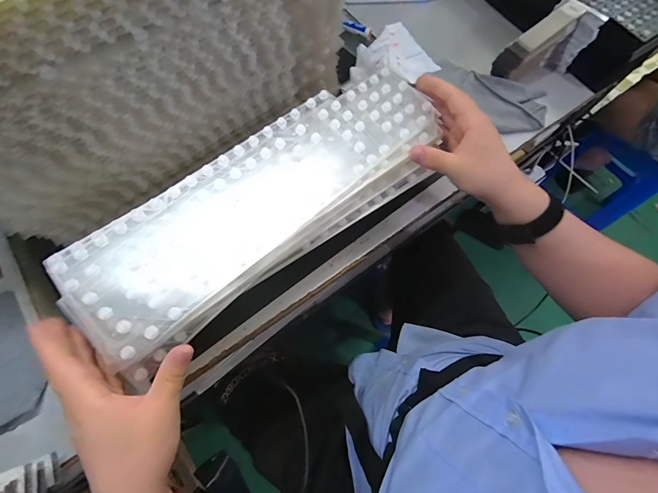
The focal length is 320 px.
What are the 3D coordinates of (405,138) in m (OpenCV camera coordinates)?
(0.085, -0.120, 0.352)

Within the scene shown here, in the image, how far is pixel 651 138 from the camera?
0.961 meters

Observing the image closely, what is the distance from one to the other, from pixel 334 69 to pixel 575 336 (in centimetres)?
43.2

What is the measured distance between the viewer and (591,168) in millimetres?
1387

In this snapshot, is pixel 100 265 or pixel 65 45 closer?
pixel 65 45

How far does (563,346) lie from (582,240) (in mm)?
133

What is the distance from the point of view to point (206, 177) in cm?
31.5

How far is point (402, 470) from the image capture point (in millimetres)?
269

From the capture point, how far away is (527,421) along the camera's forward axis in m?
0.224

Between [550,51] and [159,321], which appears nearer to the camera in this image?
[159,321]

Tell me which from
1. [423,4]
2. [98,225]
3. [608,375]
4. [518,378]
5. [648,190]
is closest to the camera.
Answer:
[608,375]

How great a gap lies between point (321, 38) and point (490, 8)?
40.3 centimetres

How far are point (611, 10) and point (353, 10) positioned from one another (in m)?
0.395

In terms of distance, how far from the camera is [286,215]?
1.030ft

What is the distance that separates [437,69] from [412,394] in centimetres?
49.7

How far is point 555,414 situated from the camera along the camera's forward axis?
21.5 cm

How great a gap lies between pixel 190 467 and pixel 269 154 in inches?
40.06

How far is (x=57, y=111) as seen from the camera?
0.802 feet

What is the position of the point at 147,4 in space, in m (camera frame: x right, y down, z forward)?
(-0.135, -0.181, 0.237)

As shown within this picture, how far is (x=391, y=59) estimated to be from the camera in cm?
49.8

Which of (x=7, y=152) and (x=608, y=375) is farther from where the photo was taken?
(x=7, y=152)

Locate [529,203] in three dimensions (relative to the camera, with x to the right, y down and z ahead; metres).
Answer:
(0.212, -0.046, 0.336)

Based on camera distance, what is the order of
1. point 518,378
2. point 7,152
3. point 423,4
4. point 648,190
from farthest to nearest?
1. point 648,190
2. point 423,4
3. point 518,378
4. point 7,152
